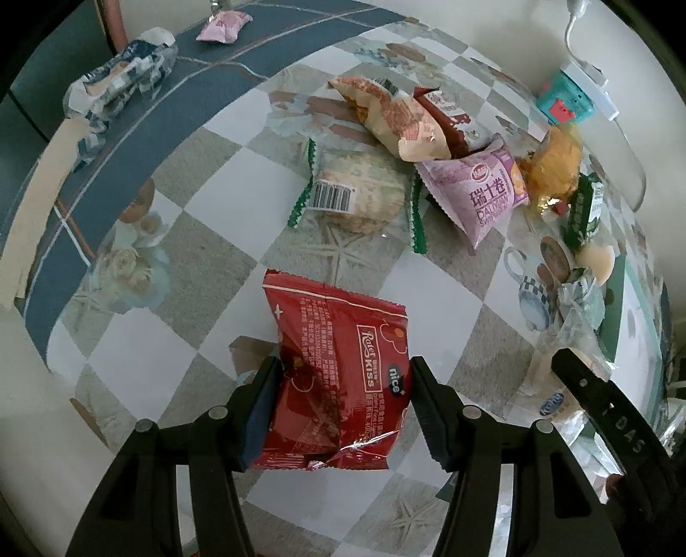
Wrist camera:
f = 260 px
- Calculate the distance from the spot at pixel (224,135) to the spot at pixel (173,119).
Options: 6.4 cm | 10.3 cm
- 6.4 cm
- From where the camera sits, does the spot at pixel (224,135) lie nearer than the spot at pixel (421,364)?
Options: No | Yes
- No
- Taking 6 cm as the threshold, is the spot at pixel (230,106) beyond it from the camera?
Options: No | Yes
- Yes
